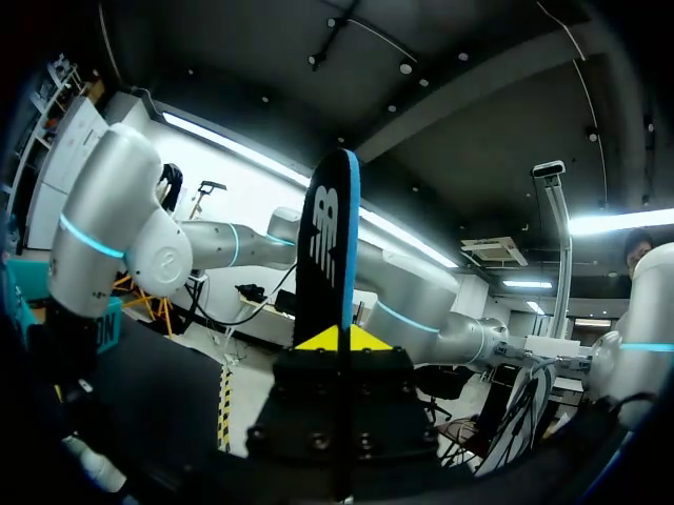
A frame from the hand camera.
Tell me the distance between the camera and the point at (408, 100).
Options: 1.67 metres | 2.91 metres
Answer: 1.67 metres
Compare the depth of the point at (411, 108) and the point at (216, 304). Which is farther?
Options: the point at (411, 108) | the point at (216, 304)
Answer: the point at (216, 304)
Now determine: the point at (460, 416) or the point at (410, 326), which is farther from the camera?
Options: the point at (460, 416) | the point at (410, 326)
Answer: the point at (460, 416)
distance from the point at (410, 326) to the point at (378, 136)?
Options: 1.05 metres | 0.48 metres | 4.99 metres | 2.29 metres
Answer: 2.29 metres
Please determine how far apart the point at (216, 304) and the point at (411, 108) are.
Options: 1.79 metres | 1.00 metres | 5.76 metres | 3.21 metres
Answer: 3.21 metres
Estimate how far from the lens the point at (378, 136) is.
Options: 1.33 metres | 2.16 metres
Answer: 2.16 metres
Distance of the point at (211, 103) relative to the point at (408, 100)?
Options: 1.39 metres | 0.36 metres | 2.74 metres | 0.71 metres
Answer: 2.74 metres
